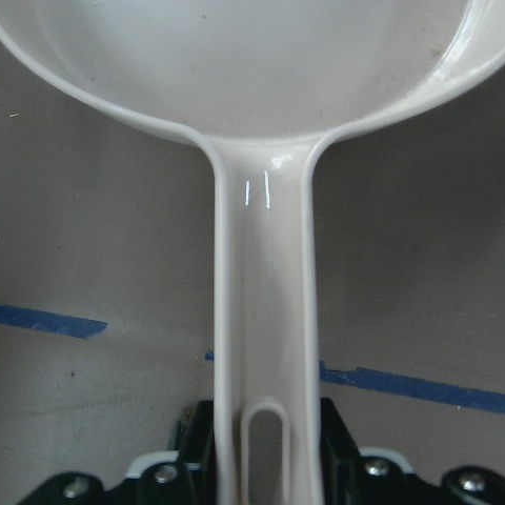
<question>How far does the camera sit from the handle at <266, 365> (centimeters)? Number only.</question>
<answer>16.1</answer>
<question>Before grasping the handle at <266, 365>, what lateral and vertical alignment move is needed (centimeters)? Number only. Count right and up as positive.</question>
<answer>[+0.2, +2.1]</answer>
